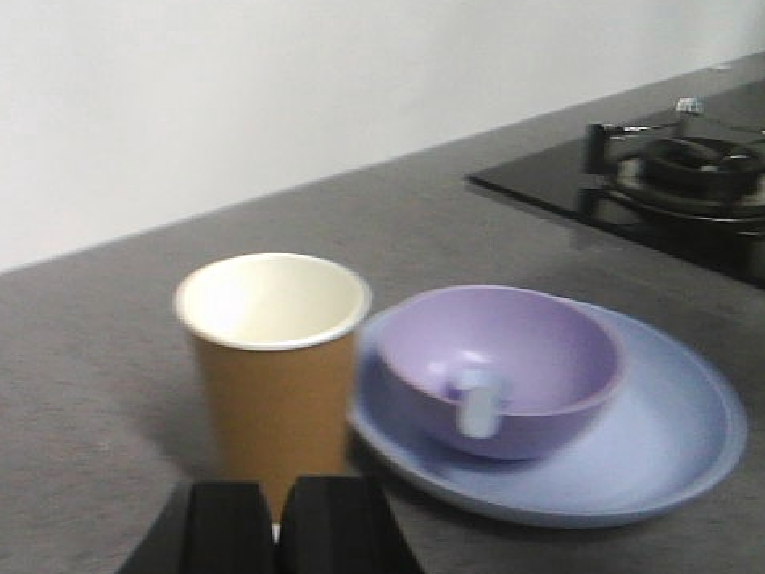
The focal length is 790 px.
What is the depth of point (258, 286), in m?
0.41
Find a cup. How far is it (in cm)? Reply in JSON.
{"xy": [271, 384], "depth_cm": 34.9}
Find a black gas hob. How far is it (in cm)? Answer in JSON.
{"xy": [698, 173], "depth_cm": 69.0}
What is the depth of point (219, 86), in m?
0.75
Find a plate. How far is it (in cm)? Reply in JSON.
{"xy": [674, 447], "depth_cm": 45.0}
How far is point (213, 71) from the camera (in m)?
0.73
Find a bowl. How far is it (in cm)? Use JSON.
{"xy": [512, 358], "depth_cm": 51.3}
